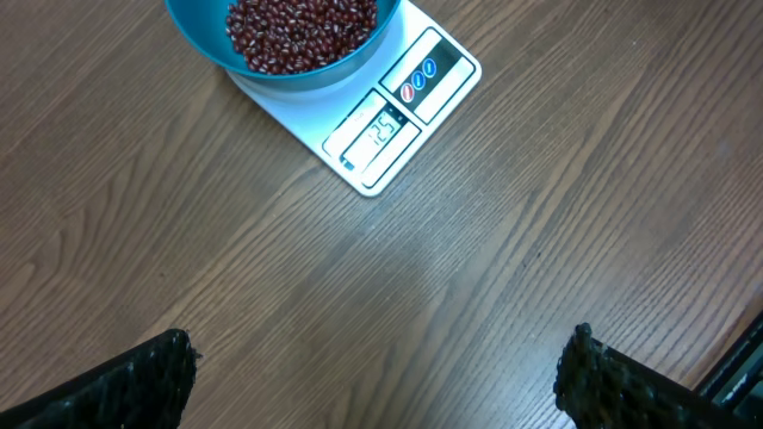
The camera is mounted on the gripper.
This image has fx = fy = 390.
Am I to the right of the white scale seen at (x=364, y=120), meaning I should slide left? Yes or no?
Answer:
yes
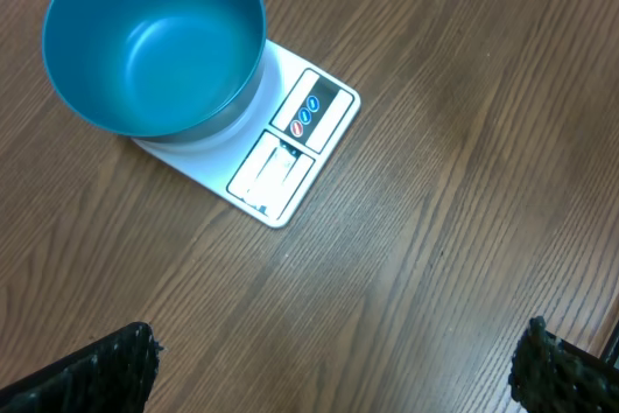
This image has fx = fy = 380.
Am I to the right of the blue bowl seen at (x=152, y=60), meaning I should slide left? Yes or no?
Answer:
yes
